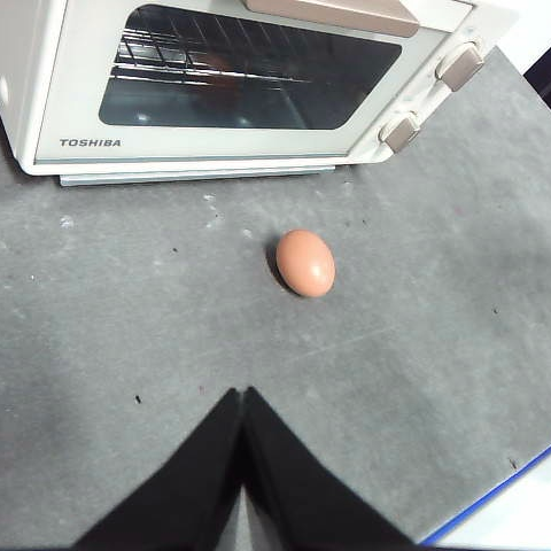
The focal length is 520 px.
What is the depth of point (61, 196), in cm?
37.9
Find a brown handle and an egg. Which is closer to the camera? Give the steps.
Brown handle: pixel (357, 20), depth ≈ 30.7 cm
Egg: pixel (304, 258), depth ≈ 41.4 cm
Compare the depths: 30.7 < 41.4
Closer: brown handle
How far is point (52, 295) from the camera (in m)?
0.34
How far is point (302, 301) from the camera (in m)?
0.43
